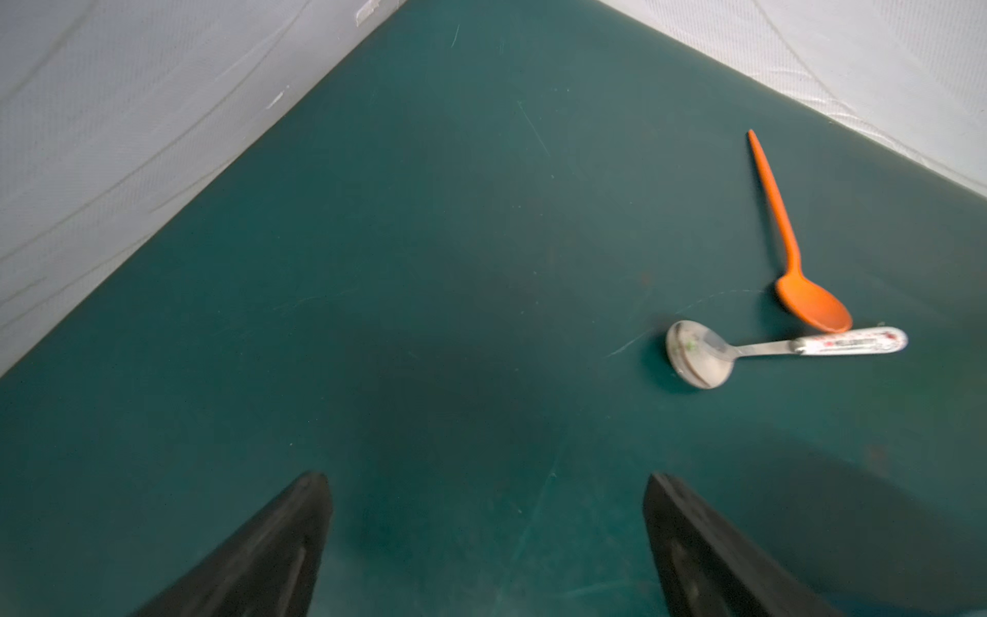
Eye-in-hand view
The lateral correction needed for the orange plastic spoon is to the right.
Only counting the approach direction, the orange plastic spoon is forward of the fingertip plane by thirteen centimetres.
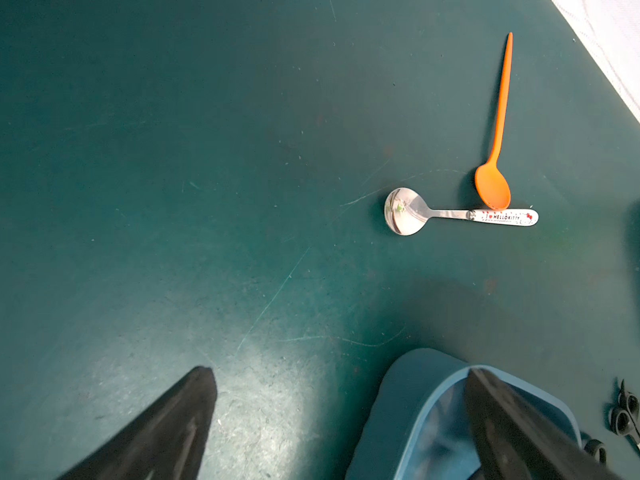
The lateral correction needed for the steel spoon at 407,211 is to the right.
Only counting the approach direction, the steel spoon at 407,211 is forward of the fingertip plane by thirteen centimetres.
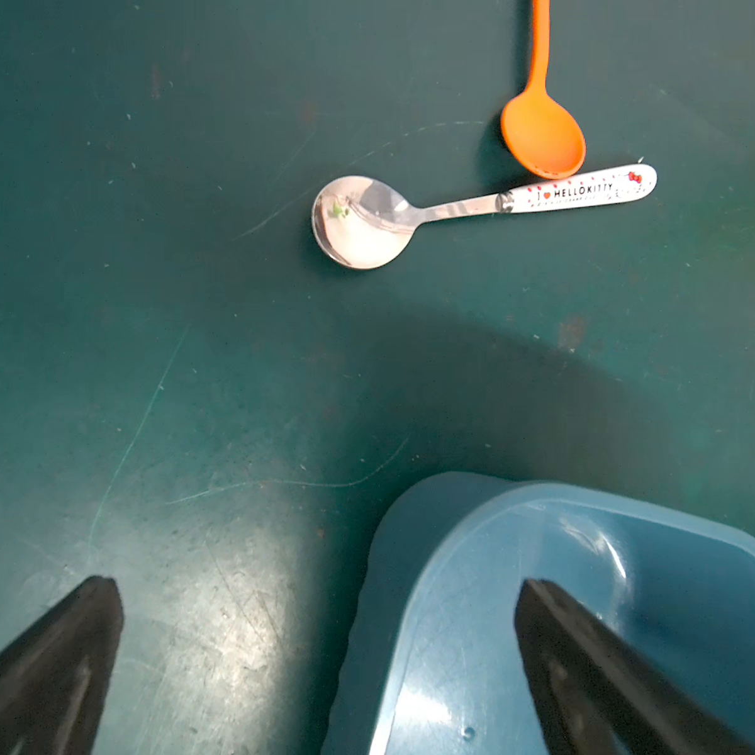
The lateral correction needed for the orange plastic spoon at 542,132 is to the right.
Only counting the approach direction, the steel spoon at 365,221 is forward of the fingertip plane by eleven centimetres.
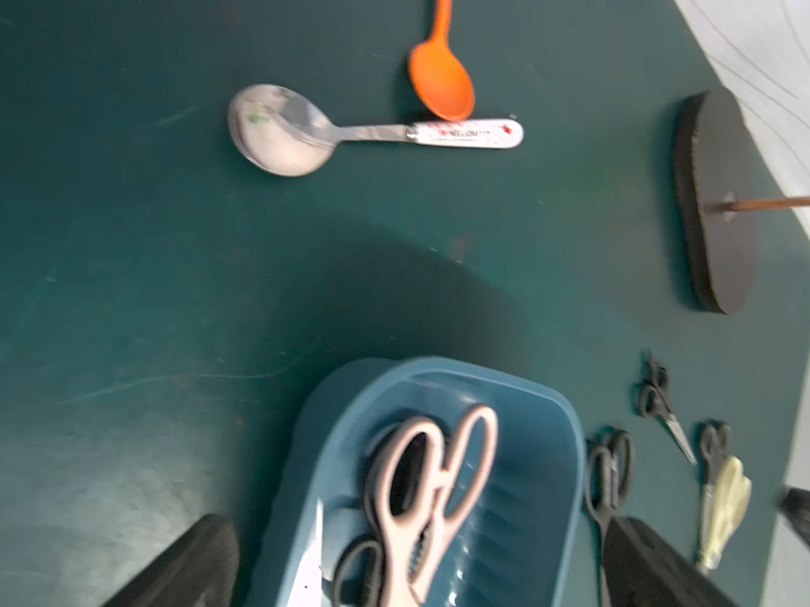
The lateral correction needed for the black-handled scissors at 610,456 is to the right.
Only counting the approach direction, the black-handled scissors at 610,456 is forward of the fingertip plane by twenty centimetres.
